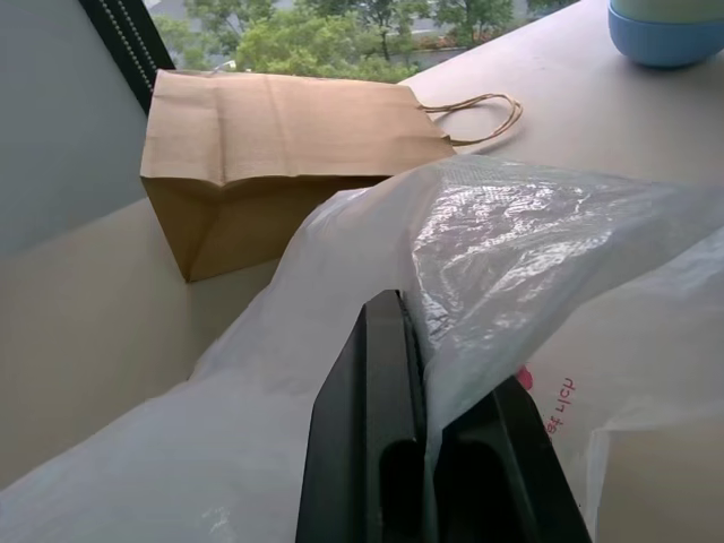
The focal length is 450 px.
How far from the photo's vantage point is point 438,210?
0.345 ft

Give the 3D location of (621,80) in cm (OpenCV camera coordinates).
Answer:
(25.2, -18.6, 42.3)

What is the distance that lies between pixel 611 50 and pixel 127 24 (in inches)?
24.17

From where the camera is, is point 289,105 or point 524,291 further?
point 289,105

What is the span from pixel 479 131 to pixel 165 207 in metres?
0.286

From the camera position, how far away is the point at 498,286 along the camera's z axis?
72mm

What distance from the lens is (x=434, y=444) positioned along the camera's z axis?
0.196ft

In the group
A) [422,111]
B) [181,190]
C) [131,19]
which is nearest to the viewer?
[181,190]

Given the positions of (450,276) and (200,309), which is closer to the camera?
(450,276)

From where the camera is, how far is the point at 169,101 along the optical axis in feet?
1.105

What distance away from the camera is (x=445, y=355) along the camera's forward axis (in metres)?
0.066

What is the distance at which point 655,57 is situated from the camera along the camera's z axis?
412 millimetres

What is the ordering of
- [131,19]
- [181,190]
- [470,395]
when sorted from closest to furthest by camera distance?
[470,395]
[181,190]
[131,19]

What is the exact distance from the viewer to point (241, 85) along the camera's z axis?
37.6 cm

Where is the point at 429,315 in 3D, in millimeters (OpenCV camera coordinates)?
(11, 7, 74)

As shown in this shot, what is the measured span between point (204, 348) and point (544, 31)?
0.529m

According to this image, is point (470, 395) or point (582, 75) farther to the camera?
point (582, 75)

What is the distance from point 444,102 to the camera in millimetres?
464

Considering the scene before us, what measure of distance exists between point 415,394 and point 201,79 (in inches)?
15.04

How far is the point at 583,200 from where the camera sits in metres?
0.090

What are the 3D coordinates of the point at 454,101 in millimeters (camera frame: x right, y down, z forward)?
(97, -180, 461)

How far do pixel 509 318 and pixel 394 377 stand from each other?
19 mm

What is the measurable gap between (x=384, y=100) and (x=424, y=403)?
39.3 centimetres
